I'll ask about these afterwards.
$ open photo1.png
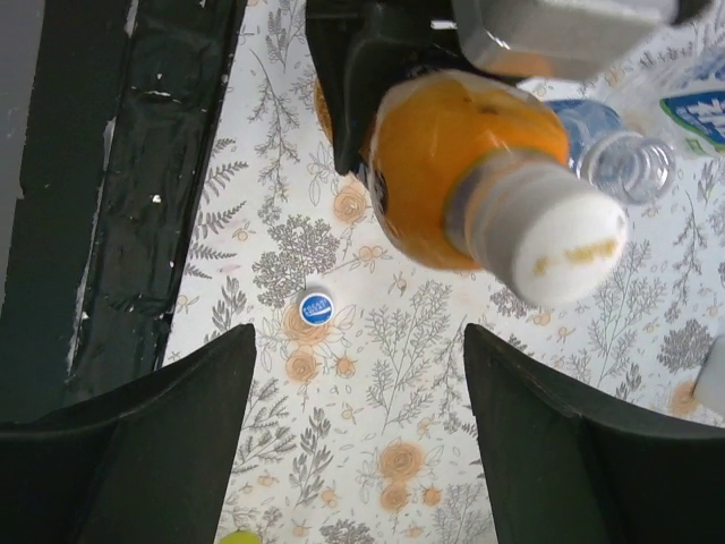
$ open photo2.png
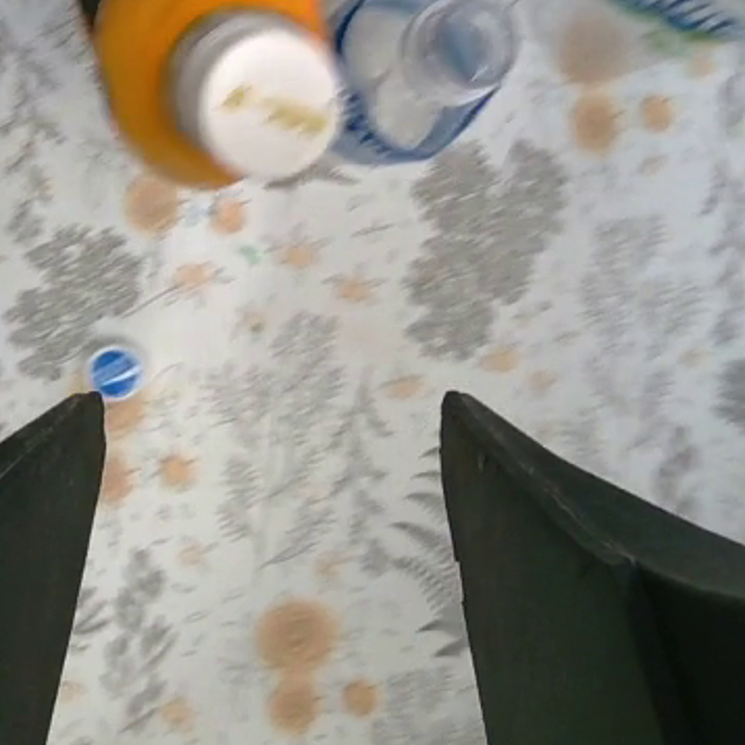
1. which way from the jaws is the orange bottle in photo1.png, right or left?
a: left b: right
b
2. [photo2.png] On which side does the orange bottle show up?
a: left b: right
a
